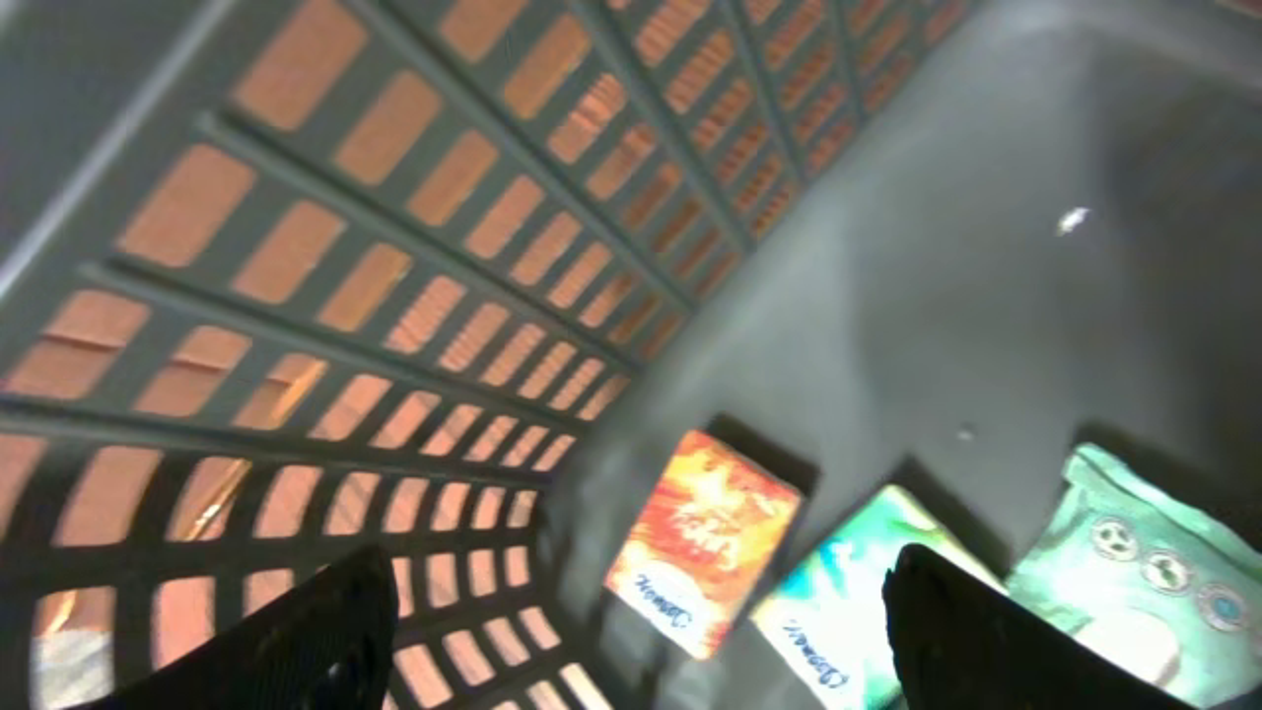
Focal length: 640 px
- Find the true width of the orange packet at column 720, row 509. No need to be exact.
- 2 in
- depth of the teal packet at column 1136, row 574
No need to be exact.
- 8 in
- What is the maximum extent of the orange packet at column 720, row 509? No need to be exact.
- 3 in
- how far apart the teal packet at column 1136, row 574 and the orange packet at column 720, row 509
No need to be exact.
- 5 in
